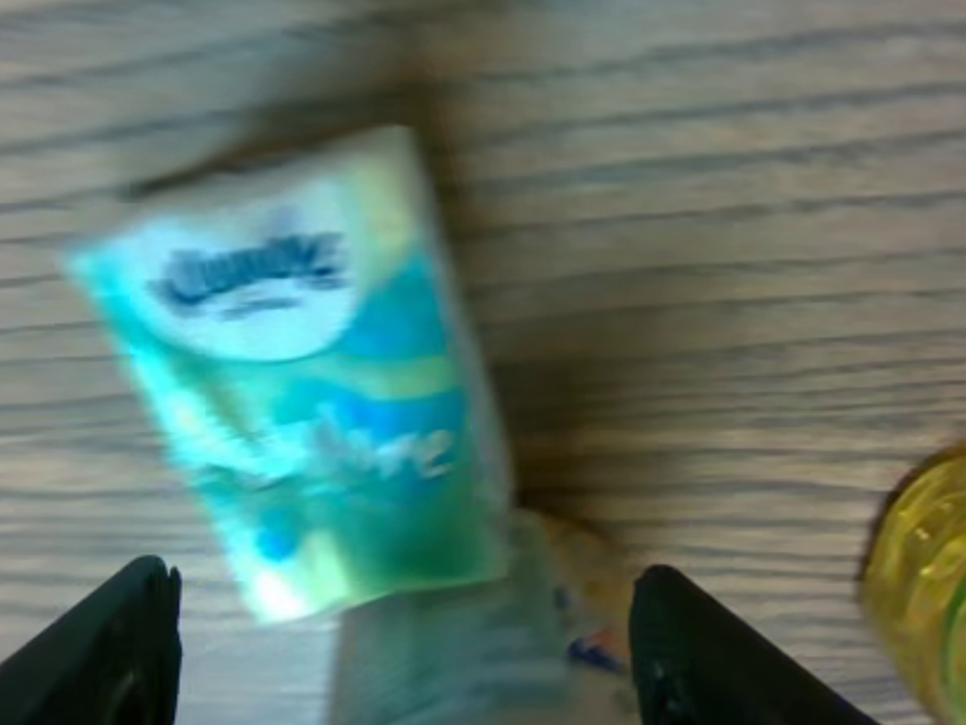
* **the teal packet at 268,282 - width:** 5.0 centimetres
